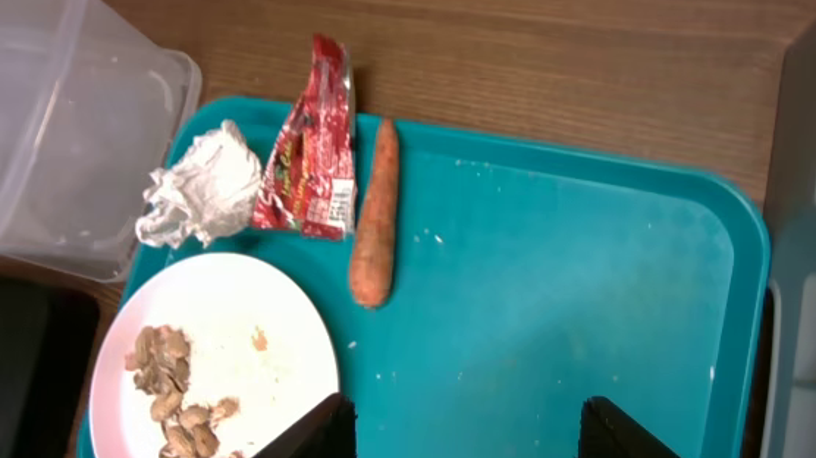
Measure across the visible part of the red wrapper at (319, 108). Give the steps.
True size ≈ 12.9 cm
Opposite edges: (300, 233), (331, 40)
Apparent size = √((331 − 300)² + (233 − 40)²) = 195 px
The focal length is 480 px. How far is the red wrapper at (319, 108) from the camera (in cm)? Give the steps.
Distance = focal length × true size ÷ apparent size = 480 × 12.9 ÷ 195 = 31.8 cm
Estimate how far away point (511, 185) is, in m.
0.316
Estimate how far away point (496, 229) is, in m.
0.312
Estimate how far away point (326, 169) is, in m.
0.332
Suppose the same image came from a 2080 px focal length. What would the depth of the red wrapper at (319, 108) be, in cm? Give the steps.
Distance = focal length × true size ÷ apparent size = 2080 × 12.9 ÷ 195 = 137.6 cm
